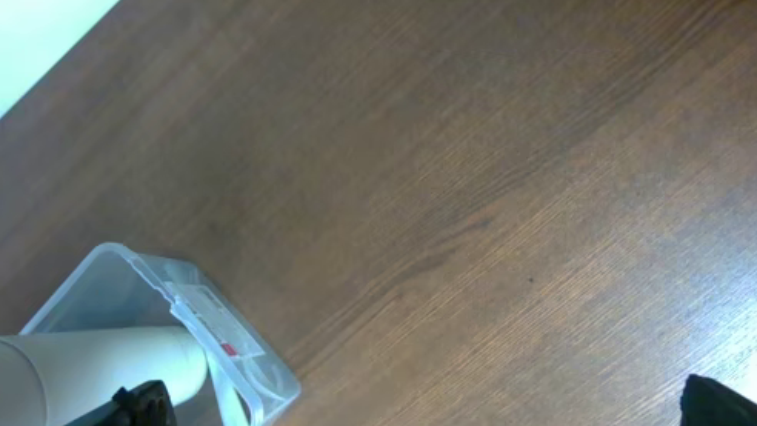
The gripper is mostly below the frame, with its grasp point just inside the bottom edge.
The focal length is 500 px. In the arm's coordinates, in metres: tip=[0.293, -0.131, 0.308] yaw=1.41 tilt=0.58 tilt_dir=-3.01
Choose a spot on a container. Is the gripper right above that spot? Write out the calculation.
Container: at (130, 289)
Spot straight below the gripper: (488, 317)
Offset right in the image ~ -0.300 m
Offset up in the image ~ 0.018 m
Image right, in the arm's axes = (cos(yaw), sin(yaw)) = (cos(1.41), sin(1.41)) = (0.160, 0.987)
Image up, in the arm's axes = (-sin(yaw), cos(yaw)) = (-0.987, 0.160)
Move = offset right * image right + offset up * image up = -0.300 * (0.160, 0.987) + 0.018 * (-0.987, 0.160) = (-0.066, -0.293) m
Goal = tip + move = (0.293, -0.131) + (-0.066, -0.293) = (0.227, -0.424) m
Length of the move = sqrt((-0.066)**2 + (-0.293)**2) = 0.300 m
Lined up (within 0.02 m)? 0.300 >= 0.02, so no
